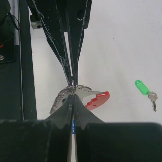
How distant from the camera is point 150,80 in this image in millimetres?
389

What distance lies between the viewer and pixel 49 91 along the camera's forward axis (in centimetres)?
34.6

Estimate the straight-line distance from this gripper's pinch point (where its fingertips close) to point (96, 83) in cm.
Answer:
22.7

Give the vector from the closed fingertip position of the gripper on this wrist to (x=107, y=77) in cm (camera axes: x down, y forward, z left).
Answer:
(-2.9, 23.2, -8.3)

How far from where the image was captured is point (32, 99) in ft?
1.097

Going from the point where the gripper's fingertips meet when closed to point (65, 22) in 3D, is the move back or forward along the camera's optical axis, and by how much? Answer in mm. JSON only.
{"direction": "back", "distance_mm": 19}

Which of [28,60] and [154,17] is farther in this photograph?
[154,17]

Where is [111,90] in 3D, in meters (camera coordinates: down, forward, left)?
(0.026, 0.364, -0.083)

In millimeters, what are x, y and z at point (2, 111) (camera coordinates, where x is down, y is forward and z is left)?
(75, 307, 190)

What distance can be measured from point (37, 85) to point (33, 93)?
2.5 cm

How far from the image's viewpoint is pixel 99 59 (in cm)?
40.6

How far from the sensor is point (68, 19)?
12.5cm

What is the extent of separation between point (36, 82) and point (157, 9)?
54.3cm

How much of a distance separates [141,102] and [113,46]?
0.196 m

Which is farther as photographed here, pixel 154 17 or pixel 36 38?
pixel 154 17

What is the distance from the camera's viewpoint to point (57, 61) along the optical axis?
1.281 ft

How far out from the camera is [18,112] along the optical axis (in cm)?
31.1

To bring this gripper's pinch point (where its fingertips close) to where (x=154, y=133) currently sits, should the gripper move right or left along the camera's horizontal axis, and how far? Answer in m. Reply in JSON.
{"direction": "right", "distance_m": 0.027}

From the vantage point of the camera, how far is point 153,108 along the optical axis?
35.0 cm

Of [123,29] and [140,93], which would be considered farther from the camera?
[123,29]

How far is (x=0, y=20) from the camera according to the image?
0.317m

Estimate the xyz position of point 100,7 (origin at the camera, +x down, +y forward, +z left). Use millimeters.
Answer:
(-287, 519, -76)

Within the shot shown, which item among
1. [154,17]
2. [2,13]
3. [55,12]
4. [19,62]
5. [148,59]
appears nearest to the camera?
[55,12]

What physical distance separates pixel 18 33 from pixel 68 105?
410mm

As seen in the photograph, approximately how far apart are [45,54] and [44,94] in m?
0.133

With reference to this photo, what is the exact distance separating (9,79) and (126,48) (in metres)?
0.365

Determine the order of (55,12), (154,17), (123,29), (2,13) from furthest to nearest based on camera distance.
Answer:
(154,17) → (123,29) → (2,13) → (55,12)
